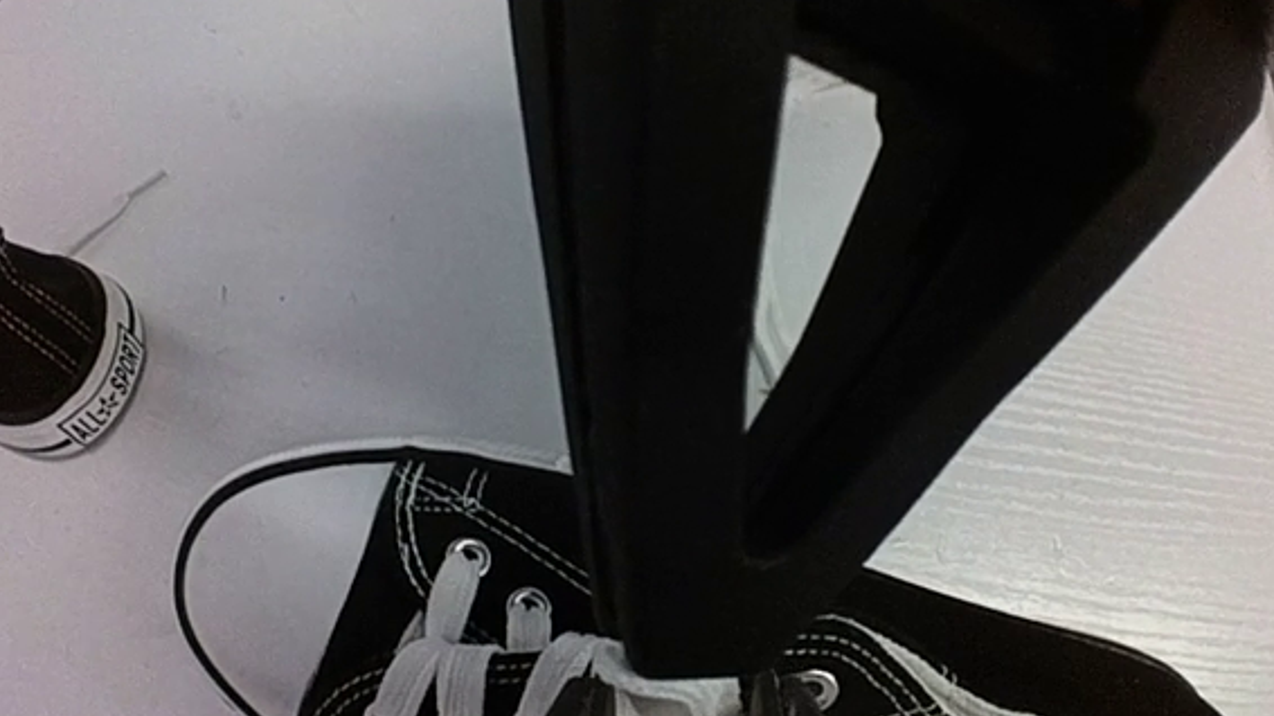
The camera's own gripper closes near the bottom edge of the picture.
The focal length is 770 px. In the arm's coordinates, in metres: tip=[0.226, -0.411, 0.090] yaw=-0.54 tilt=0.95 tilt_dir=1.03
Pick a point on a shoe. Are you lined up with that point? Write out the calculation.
Shoe: pixel (68, 343)
Spot straight below the gripper: (694, 699)
Gap right in the image ≈ -0.180 m
Gap up in the image ≈ 0.074 m
Image right, in the arm's axes = (cos(yaw), sin(yaw)) = (cos(-0.54), sin(-0.54)) = (0.858, -0.514)
Image up, in the arm's axes = (-sin(yaw), cos(yaw)) = (0.514, 0.858)
Move = gap right × image right + gap up × image up = -0.180 × (0.858, -0.514) + 0.074 × (0.514, 0.858) = (-0.116, 0.156) m
New position = tip + move = (0.226, -0.411) + (-0.116, 0.156) = (0.110, -0.255) m
Distance to move = √((-0.116)² + 0.156²) = 0.194 m
Lined up (within 0.02 m)? 0.194 ≥ 0.02, so no
